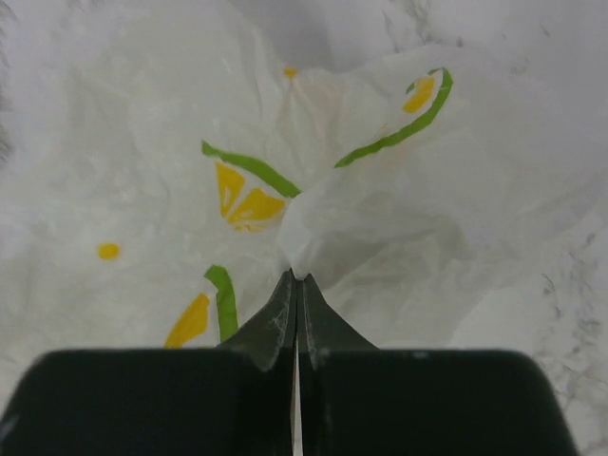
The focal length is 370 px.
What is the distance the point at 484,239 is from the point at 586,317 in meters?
0.062

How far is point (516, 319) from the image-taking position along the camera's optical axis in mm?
187

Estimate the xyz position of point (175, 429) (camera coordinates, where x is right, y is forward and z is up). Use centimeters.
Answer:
(-1.0, 3.0, -1.6)

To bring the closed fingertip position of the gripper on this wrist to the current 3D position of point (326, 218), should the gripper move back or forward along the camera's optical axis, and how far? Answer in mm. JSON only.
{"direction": "forward", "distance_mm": 24}

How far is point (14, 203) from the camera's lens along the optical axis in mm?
245

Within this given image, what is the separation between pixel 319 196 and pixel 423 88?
2.78 inches

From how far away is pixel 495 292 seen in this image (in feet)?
0.614

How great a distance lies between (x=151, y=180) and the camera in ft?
0.736

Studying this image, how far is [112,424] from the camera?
3.0cm

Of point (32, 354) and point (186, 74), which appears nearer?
point (186, 74)

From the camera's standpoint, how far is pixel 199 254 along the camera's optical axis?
226 millimetres

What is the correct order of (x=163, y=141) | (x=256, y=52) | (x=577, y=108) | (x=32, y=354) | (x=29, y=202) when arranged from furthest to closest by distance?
(x=32, y=354) → (x=29, y=202) → (x=163, y=141) → (x=256, y=52) → (x=577, y=108)

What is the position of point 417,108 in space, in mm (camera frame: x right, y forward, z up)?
(55, 176, 57)

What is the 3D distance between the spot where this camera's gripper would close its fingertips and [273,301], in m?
0.039

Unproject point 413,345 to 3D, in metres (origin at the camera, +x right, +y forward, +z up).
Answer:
(0.059, 0.196, -0.062)

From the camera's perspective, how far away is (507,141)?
0.570ft

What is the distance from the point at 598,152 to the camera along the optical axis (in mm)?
167

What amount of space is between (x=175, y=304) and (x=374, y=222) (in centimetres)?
14.0

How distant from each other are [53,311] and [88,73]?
0.163 meters

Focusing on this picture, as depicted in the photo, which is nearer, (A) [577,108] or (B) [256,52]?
(A) [577,108]

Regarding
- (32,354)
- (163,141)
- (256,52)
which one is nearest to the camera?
(256,52)

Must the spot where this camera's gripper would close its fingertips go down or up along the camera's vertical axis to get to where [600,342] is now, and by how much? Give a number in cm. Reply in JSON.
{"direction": "down", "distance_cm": 3.5}

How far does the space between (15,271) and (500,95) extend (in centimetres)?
31.6

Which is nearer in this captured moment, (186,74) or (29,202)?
(186,74)

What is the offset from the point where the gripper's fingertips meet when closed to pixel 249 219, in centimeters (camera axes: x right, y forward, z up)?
(-2.8, 6.1, 2.6)

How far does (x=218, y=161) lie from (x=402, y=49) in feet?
0.365

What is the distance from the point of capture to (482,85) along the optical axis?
0.564 ft
